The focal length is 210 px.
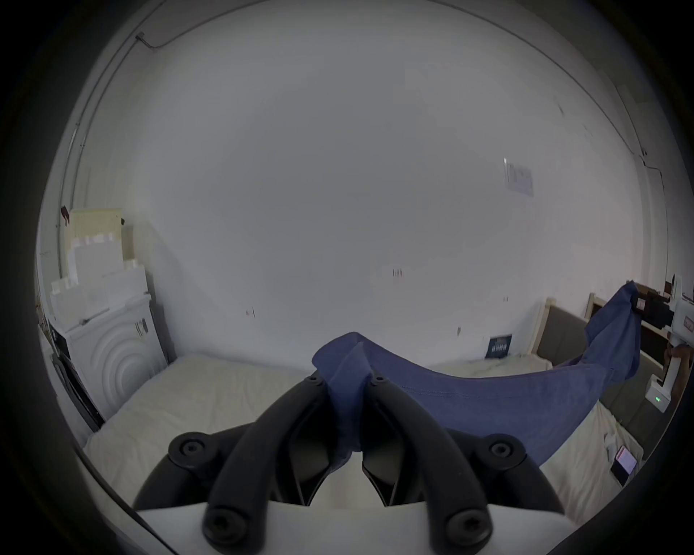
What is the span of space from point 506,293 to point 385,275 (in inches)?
26.20

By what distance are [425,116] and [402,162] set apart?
278mm

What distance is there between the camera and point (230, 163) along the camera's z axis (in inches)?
28.69

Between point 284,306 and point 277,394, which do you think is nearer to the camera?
point 277,394

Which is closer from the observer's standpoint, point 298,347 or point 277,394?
point 277,394

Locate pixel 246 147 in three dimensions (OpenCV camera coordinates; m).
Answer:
(-0.446, -0.579, 0.715)

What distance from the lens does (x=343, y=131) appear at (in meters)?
0.707

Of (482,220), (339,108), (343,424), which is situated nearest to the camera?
(343,424)

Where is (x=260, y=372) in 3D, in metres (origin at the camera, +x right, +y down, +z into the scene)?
(-0.400, 0.435, 0.828)

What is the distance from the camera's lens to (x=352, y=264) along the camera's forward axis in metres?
0.822

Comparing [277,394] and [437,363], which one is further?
[437,363]

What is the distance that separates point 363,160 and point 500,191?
2.188ft

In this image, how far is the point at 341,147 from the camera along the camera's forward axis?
0.723 meters

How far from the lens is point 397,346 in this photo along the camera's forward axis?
0.894 meters

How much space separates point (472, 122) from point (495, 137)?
0.468 ft

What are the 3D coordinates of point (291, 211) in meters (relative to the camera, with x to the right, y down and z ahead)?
(-0.225, -0.270, 0.779)

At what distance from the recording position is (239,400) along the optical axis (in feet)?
2.057

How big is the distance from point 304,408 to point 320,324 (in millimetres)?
825

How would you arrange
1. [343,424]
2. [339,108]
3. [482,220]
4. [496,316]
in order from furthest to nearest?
[496,316], [482,220], [339,108], [343,424]

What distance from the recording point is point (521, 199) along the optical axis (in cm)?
74.1

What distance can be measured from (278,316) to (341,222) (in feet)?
1.606

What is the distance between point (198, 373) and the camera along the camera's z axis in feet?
2.349

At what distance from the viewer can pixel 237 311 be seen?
34.25 inches
